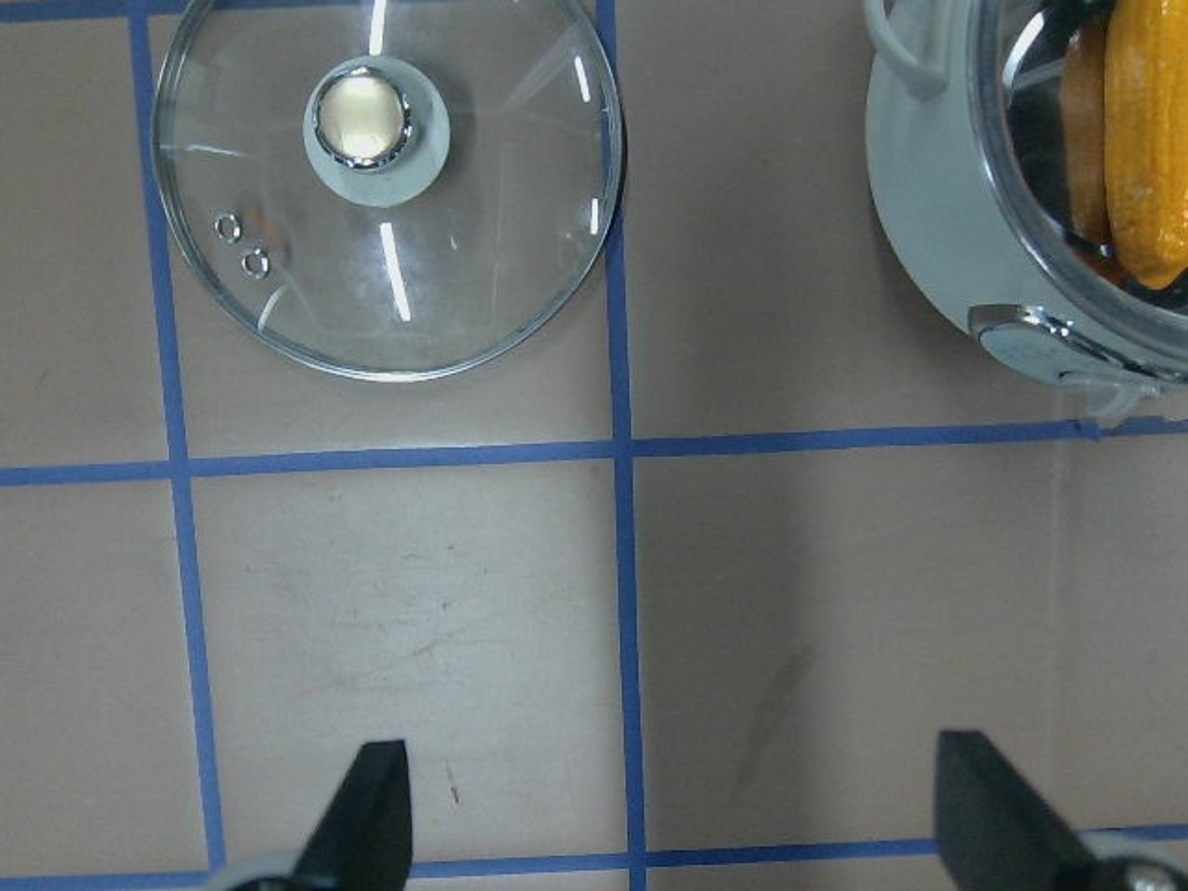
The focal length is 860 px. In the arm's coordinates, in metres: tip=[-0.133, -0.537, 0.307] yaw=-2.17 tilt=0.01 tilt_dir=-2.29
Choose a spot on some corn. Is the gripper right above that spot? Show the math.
Corn: at (1148, 28)
Spot straight below the gripper: (618, 493)
Offset right in the picture ~ 0.227 m
Offset up in the picture ~ 0.214 m
Picture right, in the arm's axes = (cos(yaw), sin(yaw)) = (cos(-2.17), sin(-2.17)) = (-0.564, -0.826)
Picture up, in the arm's axes = (-sin(yaw), cos(yaw)) = (0.826, -0.564)
Move = offset right * picture right + offset up * picture up = 0.227 * (-0.564, -0.826) + 0.214 * (0.826, -0.564) = (0.049, -0.308) m
New position = tip + move = (-0.133, -0.537) + (0.049, -0.308) = (-0.084, -0.845) m
Distance to move = sqrt(0.049**2 + (-0.308)**2) = 0.312 m
Lined up (within 0.02 m)? 0.312 >= 0.02, so no
